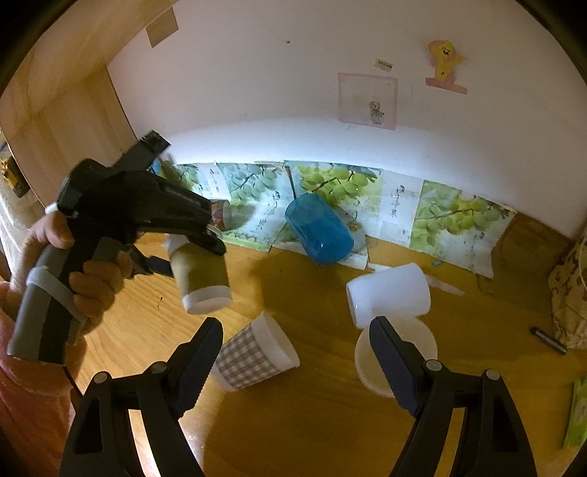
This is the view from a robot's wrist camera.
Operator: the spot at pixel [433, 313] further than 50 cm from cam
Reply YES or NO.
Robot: NO
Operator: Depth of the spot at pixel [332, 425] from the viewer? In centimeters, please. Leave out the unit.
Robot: 20.0
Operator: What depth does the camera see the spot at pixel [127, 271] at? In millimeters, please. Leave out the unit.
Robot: 136
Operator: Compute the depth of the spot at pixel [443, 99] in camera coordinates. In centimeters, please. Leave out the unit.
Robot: 16.6
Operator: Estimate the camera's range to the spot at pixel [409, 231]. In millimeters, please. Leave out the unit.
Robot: 339
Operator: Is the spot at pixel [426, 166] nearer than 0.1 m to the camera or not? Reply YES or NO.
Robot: NO
